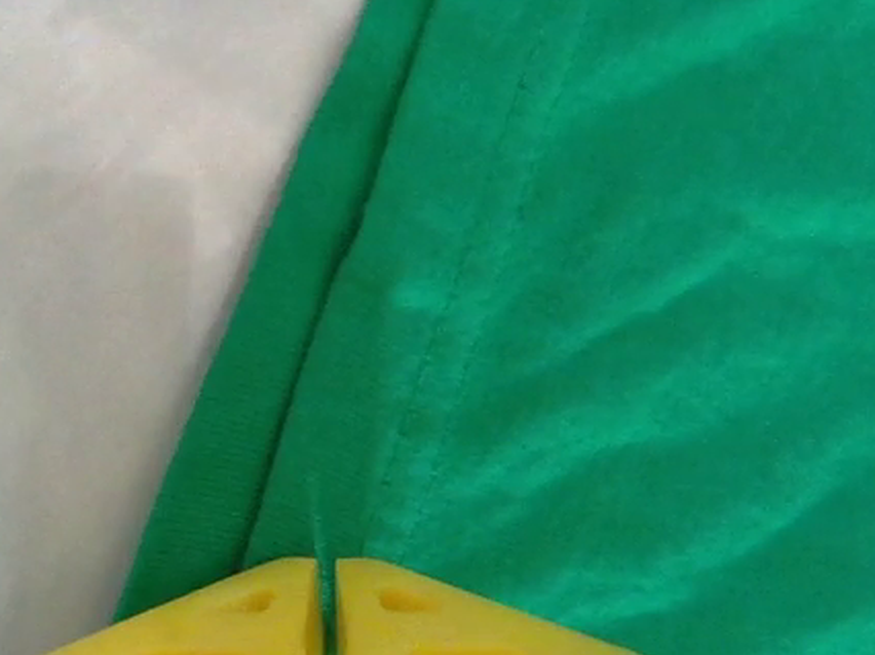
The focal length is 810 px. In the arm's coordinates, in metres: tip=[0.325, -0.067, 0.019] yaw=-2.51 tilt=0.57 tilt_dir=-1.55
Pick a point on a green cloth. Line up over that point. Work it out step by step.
Green cloth: at (606, 343)
Spot straight below the gripper: (319, 595)
Error right in the picture ≈ 0.039 m
Error up in the picture ≈ 0.028 m
Picture right, in the arm's axes = (cos(yaw), sin(yaw)) = (cos(-2.51), sin(-2.51)) = (-0.807, -0.590)
Picture up, in the arm's axes = (-sin(yaw), cos(yaw)) = (0.590, -0.807)
Move = error right * picture right + error up * picture up = 0.039 * (-0.807, -0.590) + 0.028 * (0.590, -0.807) = (-0.015, -0.046) m
New position = tip + move = (0.325, -0.067) + (-0.015, -0.046) = (0.310, -0.113) m
Length of the move = sqrt((-0.015)^2 + (-0.046)^2) = 0.048 m
Already lined up (within 0.02 m)? 0.048 >= 0.02, so no
